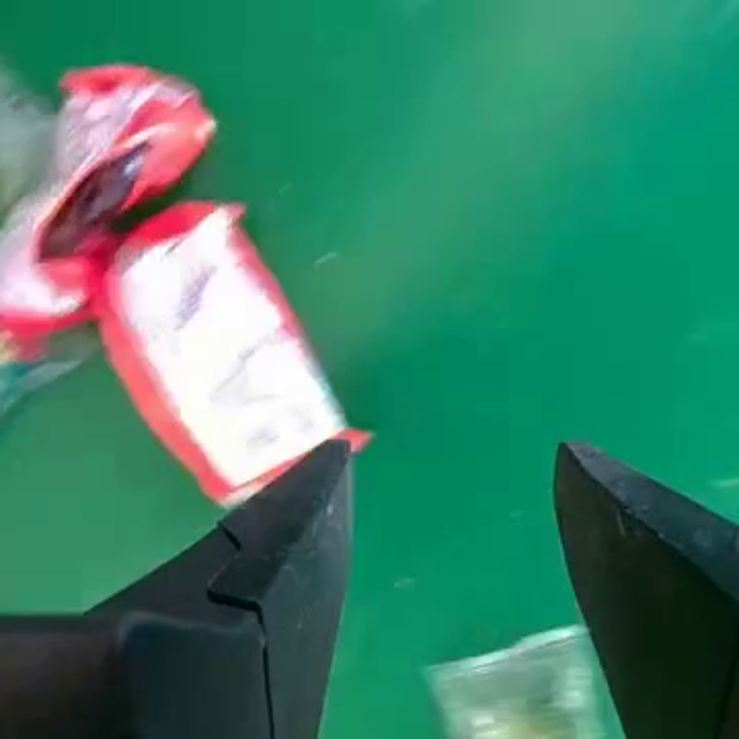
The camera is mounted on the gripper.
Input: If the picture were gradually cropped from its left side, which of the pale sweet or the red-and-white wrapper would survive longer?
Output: The pale sweet.
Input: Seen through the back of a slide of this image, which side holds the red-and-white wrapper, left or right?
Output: Right.
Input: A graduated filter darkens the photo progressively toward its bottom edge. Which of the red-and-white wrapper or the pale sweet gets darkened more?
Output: The pale sweet.
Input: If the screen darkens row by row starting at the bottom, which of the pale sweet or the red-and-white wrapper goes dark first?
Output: The pale sweet.
